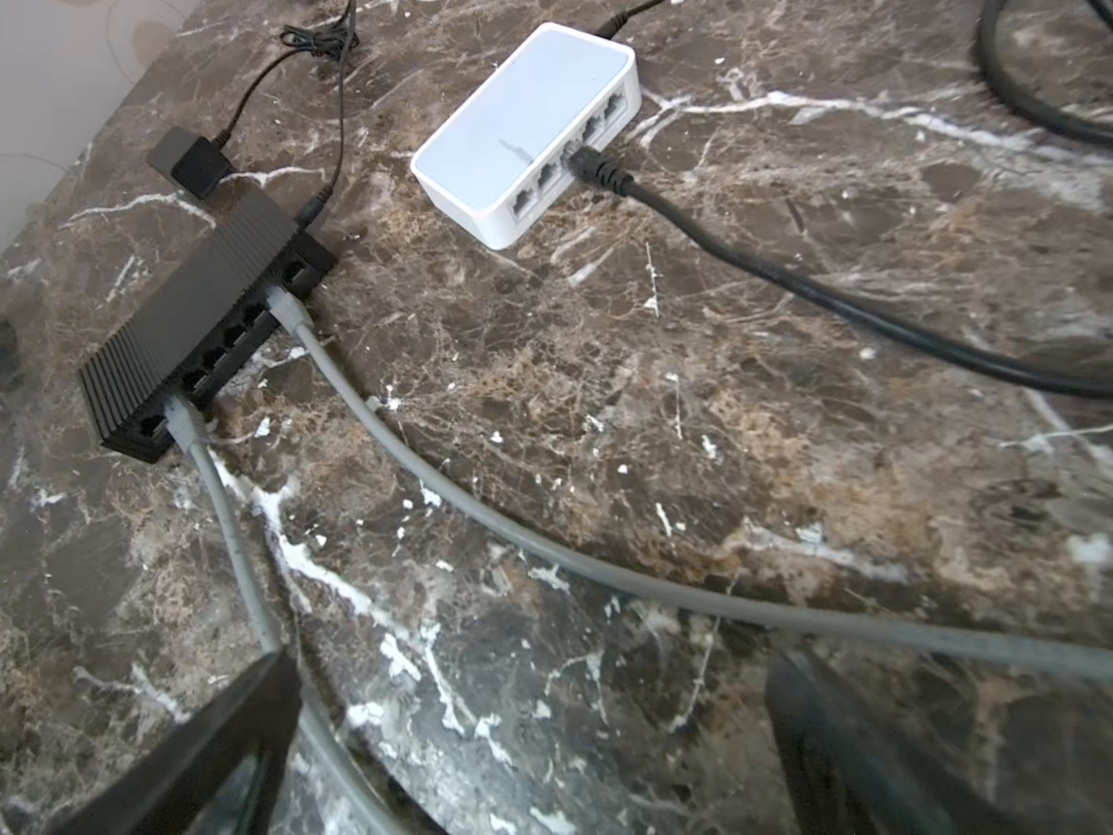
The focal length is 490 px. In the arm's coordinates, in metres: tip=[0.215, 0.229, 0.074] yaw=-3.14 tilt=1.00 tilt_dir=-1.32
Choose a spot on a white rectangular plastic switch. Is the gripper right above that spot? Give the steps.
White rectangular plastic switch: pixel (559, 99)
Where the gripper would land: (608, 672)
Offset right in the picture ~ 0.000 m
Offset up in the picture ~ 0.219 m
Picture right, in the arm's axes = (cos(yaw), sin(yaw)) = (cos(-3.14), sin(-3.14)) = (-1.000, -0.002)
Picture up, in the arm's axes = (-sin(yaw), cos(yaw)) = (0.002, -1.000)
Move = offset right * picture right + offset up * picture up = 0.000 * (-1.000, -0.002) + 0.219 * (0.002, -1.000) = (0.000, -0.219) m
Target = tip + move = (0.215, 0.229) + (0.000, -0.219) = (0.215, 0.010) m
Distance to move = sqrt(0.000**2 + (-0.219)**2) = 0.219 m
Lined up (within 0.02 m)? 0.219 >= 0.02, so no
